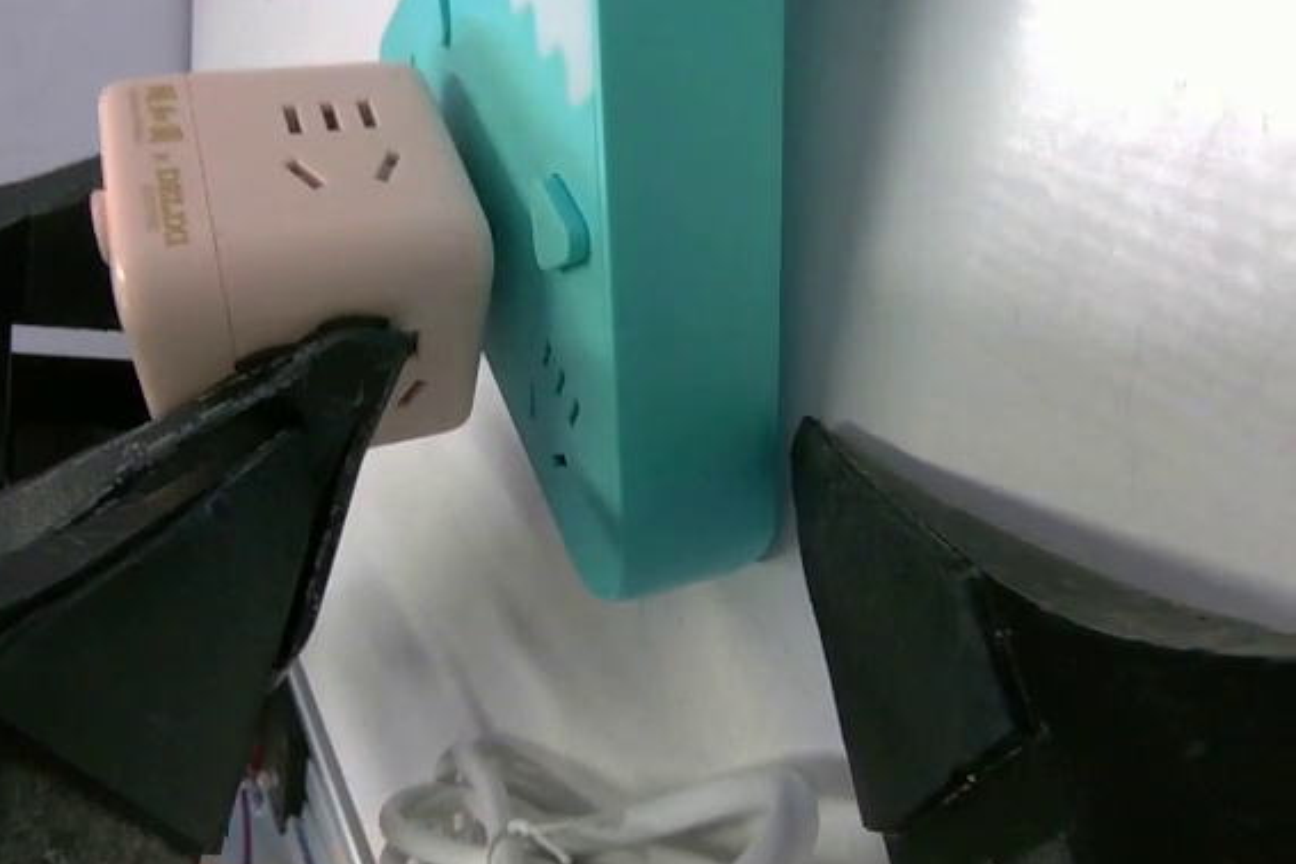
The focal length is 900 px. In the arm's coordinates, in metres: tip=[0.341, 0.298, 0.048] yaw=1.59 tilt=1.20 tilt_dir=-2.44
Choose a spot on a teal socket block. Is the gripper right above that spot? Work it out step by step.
Teal socket block: at (588, 17)
Where the gripper would land: (567, 448)
Offset right in the picture: about 0.030 m
Offset up in the picture: about 0.061 m
Picture right, in the arm's axes = (cos(yaw), sin(yaw)) = (cos(1.59), sin(1.59)) = (-0.019, 1.000)
Picture up, in the arm's axes = (-sin(yaw), cos(yaw)) = (-1.000, -0.019)
Move = offset right * picture right + offset up * picture up = 0.030 * (-0.019, 1.000) + 0.061 * (-1.000, -0.019) = (-0.062, 0.029) m
New position = tip + move = (0.341, 0.298) + (-0.062, 0.029) = (0.279, 0.327) m
Distance to move = sqrt((-0.062)^2 + 0.029^2) = 0.068 m
Lined up (within 0.02 m)? 0.068 >= 0.02, so no
